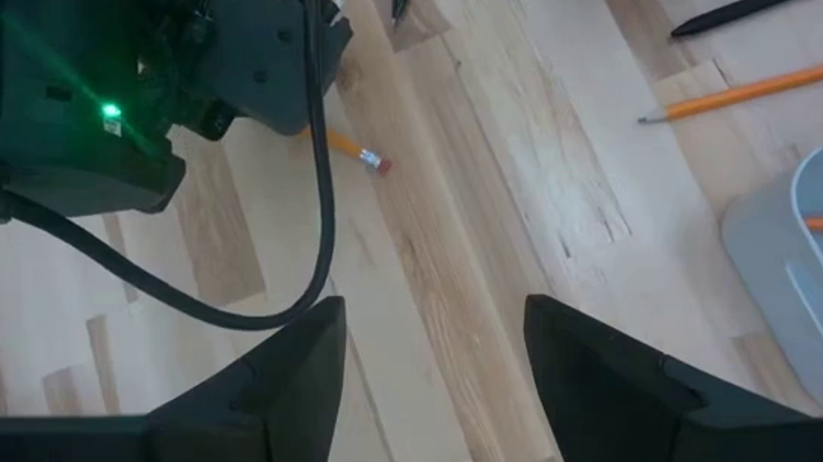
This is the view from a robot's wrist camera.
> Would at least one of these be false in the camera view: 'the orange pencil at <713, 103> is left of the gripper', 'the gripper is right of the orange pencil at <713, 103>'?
Yes.
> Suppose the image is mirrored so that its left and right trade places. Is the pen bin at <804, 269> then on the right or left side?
Left.
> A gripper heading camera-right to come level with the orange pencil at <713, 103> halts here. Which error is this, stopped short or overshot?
Stopped short.
